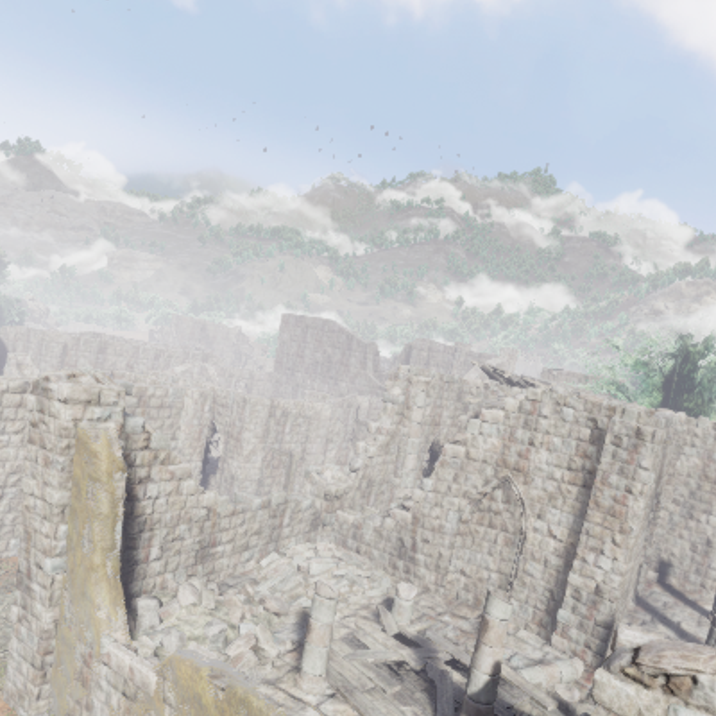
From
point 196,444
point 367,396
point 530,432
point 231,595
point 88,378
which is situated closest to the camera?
point 88,378

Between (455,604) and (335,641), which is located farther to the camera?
(455,604)

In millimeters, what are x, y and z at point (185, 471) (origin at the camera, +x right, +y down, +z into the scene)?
(-4421, 3011, 14866)

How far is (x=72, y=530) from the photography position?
39.8ft

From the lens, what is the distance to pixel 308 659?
38.2 feet

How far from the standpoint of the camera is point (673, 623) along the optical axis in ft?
60.7

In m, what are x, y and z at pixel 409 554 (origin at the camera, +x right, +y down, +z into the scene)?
(1.71, 6.50, 18.29)

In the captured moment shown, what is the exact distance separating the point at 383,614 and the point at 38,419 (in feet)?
31.6

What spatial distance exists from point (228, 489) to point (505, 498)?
55.5 feet

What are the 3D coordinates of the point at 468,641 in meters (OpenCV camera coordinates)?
(2.98, 7.69, 14.77)

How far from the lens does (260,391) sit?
55.3m

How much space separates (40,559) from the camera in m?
12.2

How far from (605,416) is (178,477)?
11569mm

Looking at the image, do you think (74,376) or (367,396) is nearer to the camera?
(74,376)

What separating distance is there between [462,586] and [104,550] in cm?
1060

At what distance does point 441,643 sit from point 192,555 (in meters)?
7.02

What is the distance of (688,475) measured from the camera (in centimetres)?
2258

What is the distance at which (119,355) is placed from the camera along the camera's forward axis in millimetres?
48170

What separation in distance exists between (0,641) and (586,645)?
50.9ft

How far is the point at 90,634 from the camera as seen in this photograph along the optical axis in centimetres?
1158

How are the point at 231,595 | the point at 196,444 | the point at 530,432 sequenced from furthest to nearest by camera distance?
the point at 196,444
the point at 530,432
the point at 231,595

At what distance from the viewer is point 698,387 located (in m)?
31.6
